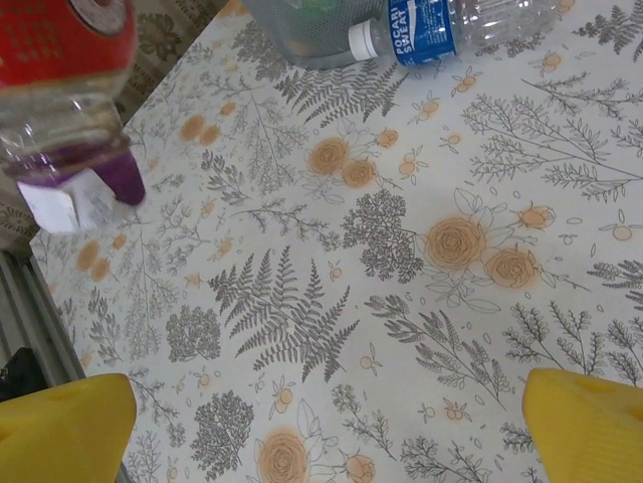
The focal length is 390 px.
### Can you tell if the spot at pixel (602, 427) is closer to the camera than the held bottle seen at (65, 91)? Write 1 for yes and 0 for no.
1

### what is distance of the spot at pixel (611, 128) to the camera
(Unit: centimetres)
It's 26.0 centimetres away.

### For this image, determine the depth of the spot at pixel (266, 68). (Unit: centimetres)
Its depth is about 46.4 centimetres.

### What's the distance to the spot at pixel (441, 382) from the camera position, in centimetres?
Roughly 24.5 centimetres.

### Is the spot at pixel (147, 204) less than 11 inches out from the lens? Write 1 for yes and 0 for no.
0

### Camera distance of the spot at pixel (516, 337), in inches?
The spot at pixel (516, 337) sits about 9.3 inches away.

